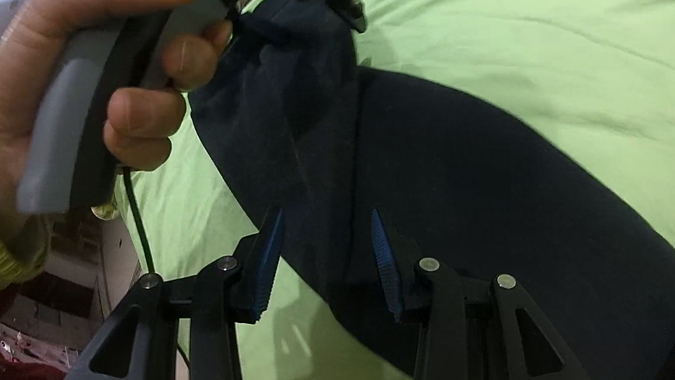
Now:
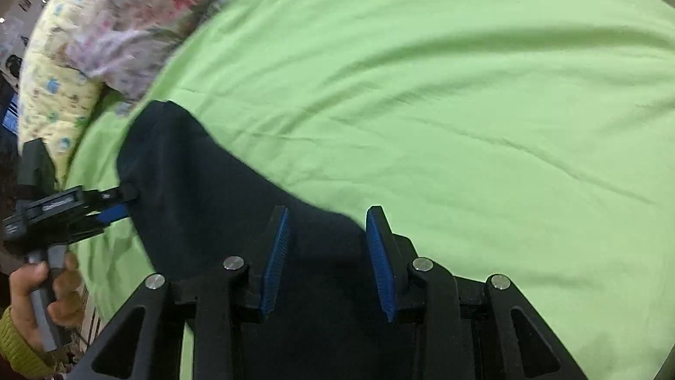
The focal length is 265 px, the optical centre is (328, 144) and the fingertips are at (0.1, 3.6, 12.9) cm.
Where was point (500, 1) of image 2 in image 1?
out of view
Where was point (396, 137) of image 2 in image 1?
[436, 25]
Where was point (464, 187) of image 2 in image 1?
[499, 48]
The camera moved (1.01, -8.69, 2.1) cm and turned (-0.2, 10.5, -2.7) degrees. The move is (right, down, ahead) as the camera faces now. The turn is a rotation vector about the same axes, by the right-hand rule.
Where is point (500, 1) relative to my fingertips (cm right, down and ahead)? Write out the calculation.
Same point in image 1: out of view, so can't triangulate
Depth by eye: about 17.2 cm
Right of the camera: about 15.3 cm
Down from the camera: about -12.7 cm
Offset = (right, down, depth) - fingertips = (15.3, -12.7, 17.2) - (0.1, 3.6, 12.9) = (15.2, -16.3, 4.3) cm
Would closing now pinch that exact spot? no
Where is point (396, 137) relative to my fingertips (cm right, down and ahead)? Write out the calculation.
Same point in image 1: (436, 25)
Lens distortion: too large to triangulate
Depth by eye: about 17.3 cm
Right of the camera: about 4.6 cm
Down from the camera: about -0.5 cm
Offset = (right, down, depth) - fingertips = (4.6, -0.5, 17.3) - (0.1, 3.6, 12.9) = (4.5, -4.1, 4.4) cm
Would closing now pinch that exact spot? no
